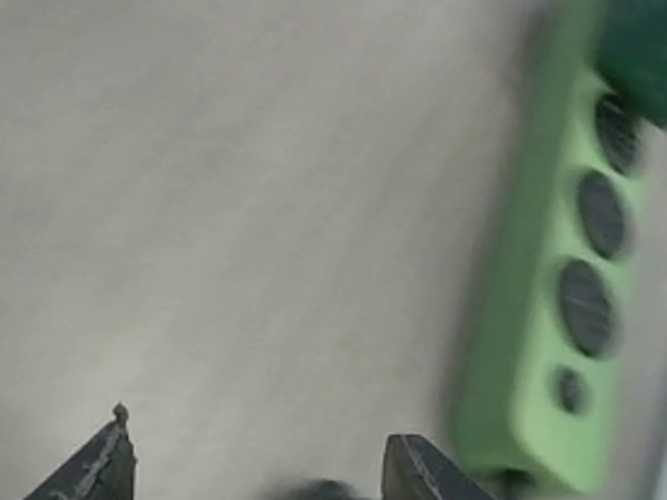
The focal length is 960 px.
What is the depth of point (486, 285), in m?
0.349
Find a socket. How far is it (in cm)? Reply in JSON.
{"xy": [568, 299], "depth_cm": 32.7}
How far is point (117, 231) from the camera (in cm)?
25.2
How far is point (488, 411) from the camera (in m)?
0.309
